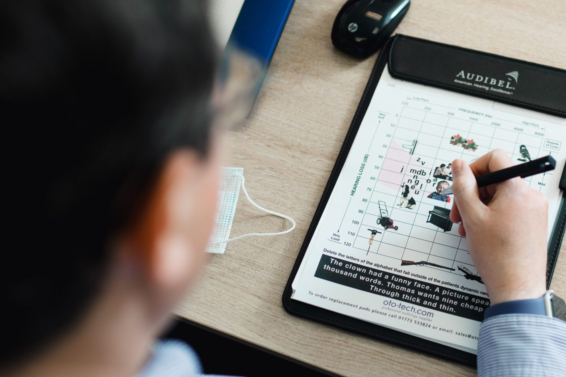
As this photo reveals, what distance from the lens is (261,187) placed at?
0.76 metres

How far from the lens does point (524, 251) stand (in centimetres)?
61

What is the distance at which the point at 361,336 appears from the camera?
64 centimetres

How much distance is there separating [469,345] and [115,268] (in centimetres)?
45

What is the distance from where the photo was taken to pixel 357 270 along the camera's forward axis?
2.19 feet

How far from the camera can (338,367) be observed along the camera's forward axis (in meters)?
0.62

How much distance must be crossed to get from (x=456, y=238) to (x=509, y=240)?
0.07m

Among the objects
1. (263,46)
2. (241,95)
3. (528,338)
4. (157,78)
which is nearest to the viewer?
(157,78)

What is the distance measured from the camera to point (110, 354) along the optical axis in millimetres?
350

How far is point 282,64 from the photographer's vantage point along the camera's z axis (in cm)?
86

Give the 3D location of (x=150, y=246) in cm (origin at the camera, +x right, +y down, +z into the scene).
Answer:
(-8, 3, 32)

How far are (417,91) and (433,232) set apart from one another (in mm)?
225

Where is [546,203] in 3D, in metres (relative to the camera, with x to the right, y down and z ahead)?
(0.32, 0.02, 0.64)

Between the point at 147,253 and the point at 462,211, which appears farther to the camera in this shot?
the point at 462,211

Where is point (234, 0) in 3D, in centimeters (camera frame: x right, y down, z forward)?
(-8, -31, 89)

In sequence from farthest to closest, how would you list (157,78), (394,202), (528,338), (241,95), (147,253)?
(394,202) > (528,338) > (241,95) > (147,253) > (157,78)

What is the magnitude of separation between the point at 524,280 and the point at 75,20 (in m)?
0.53

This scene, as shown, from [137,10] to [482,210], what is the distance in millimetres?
500

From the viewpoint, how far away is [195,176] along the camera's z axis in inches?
13.1

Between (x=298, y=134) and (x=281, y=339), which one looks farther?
(x=298, y=134)

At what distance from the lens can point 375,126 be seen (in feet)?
2.51

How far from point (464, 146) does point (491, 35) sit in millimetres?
211

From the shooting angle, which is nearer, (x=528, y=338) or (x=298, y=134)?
(x=528, y=338)
